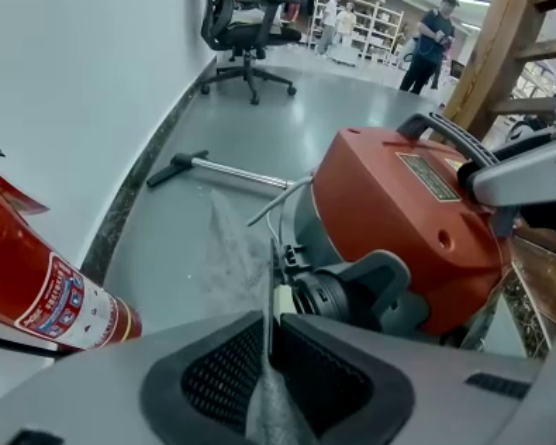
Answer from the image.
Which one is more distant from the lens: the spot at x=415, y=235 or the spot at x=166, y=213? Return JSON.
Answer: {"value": "spot at x=166, y=213"}
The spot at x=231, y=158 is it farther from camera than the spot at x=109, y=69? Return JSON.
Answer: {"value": true}
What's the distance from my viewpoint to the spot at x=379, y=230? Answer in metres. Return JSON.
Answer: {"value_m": 0.132}
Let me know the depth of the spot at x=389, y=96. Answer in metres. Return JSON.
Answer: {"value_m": 1.913}
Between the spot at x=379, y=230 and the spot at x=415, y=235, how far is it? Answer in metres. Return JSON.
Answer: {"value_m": 0.025}
